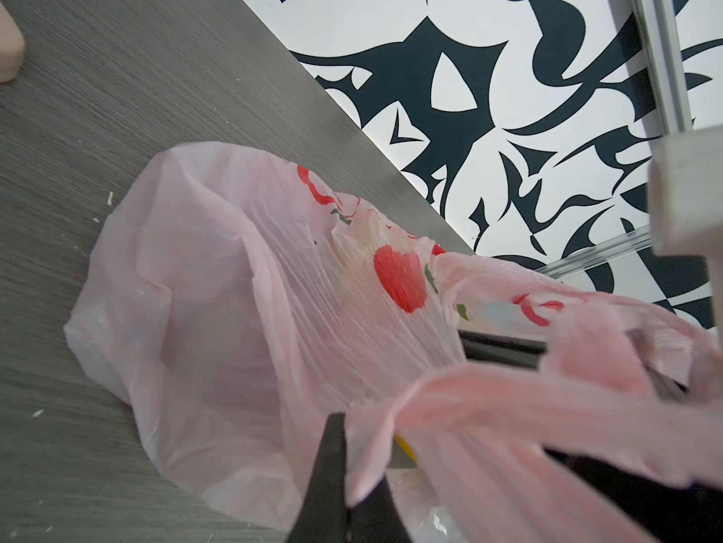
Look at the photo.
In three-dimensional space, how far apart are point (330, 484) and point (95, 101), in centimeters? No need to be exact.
28 centimeters.
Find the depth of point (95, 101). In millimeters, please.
202 millimeters.
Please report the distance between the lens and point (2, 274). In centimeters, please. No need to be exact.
14 centimeters.
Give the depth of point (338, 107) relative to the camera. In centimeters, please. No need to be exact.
50 centimeters.
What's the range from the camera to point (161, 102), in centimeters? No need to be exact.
24 centimeters.
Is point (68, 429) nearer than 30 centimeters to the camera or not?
Yes.
